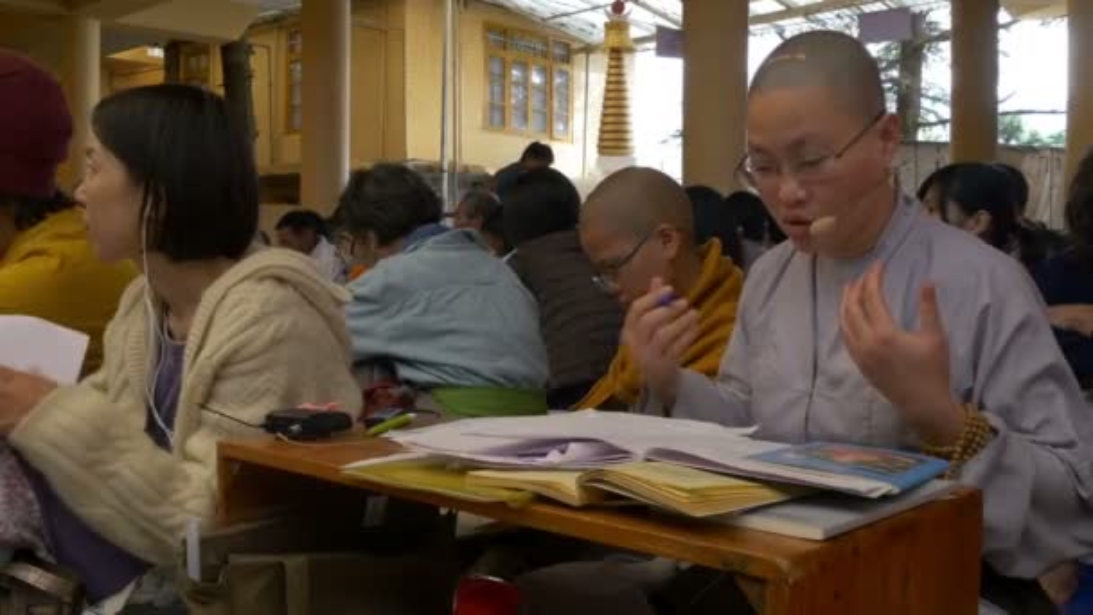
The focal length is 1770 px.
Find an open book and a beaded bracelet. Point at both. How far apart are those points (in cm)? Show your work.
Open book: at (667, 448), depth ≈ 158.2 cm
Beaded bracelet: at (966, 441), depth ≈ 174.4 cm
Difference in the image plane ≈ 30.4 cm
Depth difference = 174.4 - 158.2 = 16.2 cm
Distance = √(difference in the image plane² + depth difference²) = √(30.4² + 16.2²) = 34.4 cm
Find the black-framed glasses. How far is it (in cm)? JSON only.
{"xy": [799, 166], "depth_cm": 190.5}
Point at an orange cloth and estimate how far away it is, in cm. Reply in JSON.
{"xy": [709, 322], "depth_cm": 248.7}
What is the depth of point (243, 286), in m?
1.992
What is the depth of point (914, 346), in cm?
168.8
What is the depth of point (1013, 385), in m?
1.818
